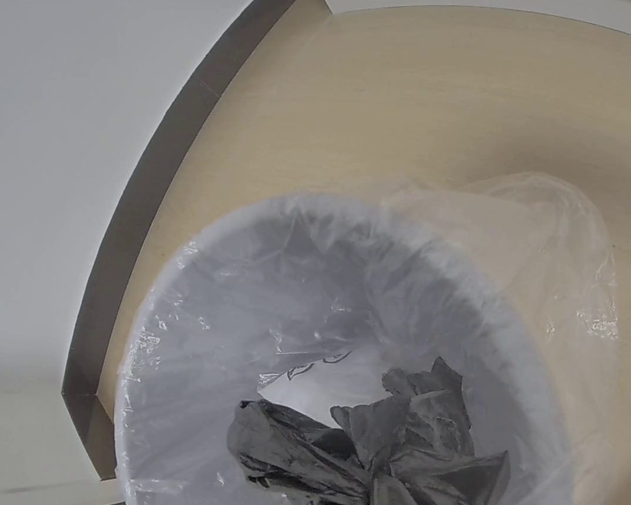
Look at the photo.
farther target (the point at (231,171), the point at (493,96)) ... The point at (231,171).
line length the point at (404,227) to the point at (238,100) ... 29 inches.
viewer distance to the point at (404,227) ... 4 inches.
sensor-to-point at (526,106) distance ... 14 inches.
